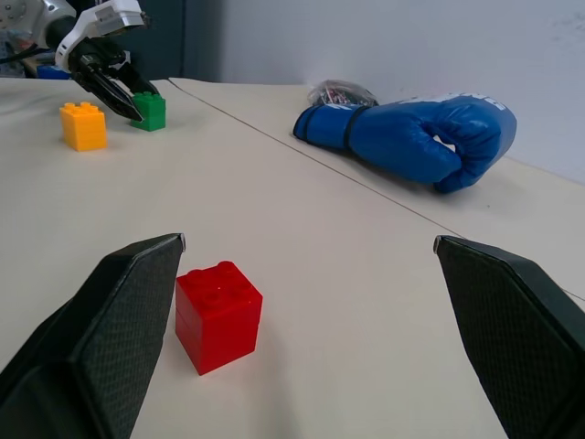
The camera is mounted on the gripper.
- Compute the depth of the red cube at x=217, y=315 in camera coordinates. Tell me briefly.
- In camera coordinates, the red cube at x=217, y=315 has a depth of 6.0 inches.
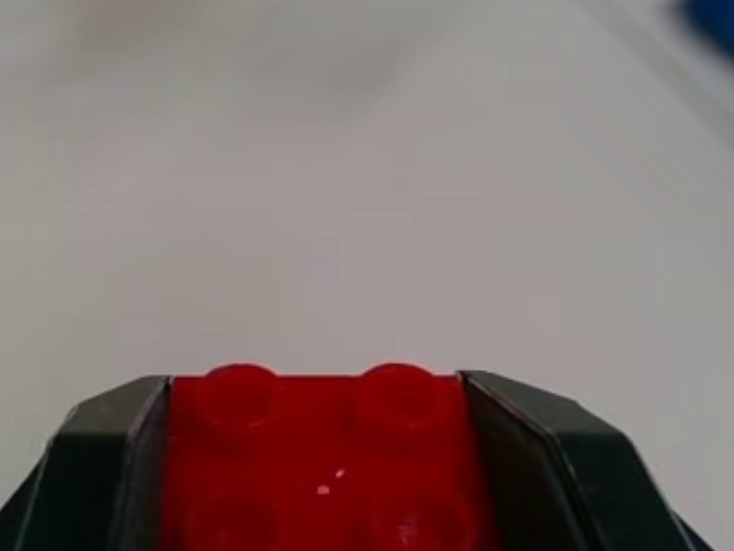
- Compute the depth of the spot at pixel x=632, y=78 in camera coordinates. Tell me briefly.
- In camera coordinates, the spot at pixel x=632, y=78 has a depth of 14.9 inches.
